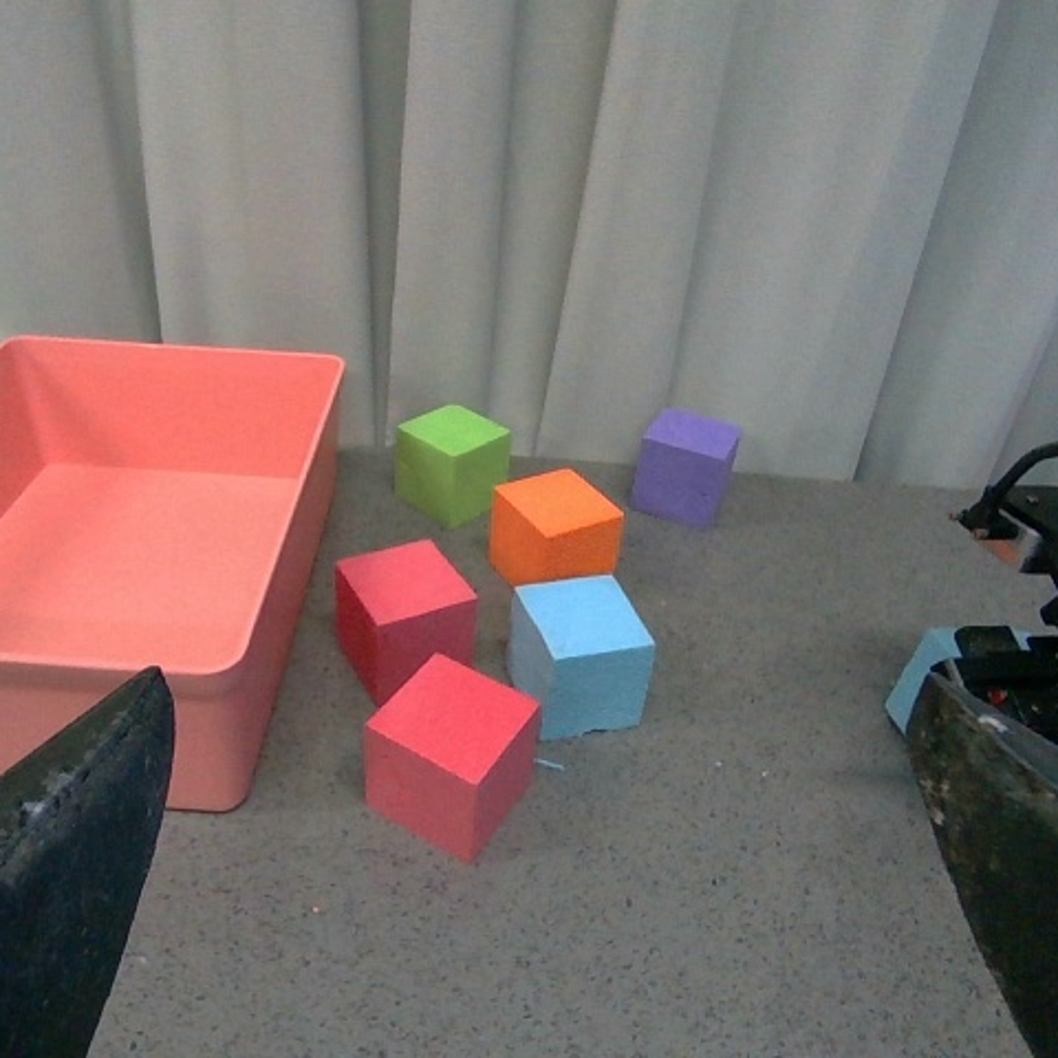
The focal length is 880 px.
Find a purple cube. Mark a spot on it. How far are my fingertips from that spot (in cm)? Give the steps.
Where the fingertips would meet: pixel (541, 702), depth ~ 10.2 cm
Purple cube: pixel (686, 450), depth ~ 63.0 cm
Ahead = object depth - fingertip depth = 63.0 - 10.2 = 52.8 cm
Right of the fingertips ~ 15.7 cm
Down from the fingertips ~ -8.4 cm
Straight-line distance = sqrt(ahead**2 + right**2 + down**2) = sqrt(52.8**2 + 15.7**2 + (-8.4)**2) = 55.7 cm
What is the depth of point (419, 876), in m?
0.399
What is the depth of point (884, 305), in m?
0.651
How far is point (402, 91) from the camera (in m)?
0.596
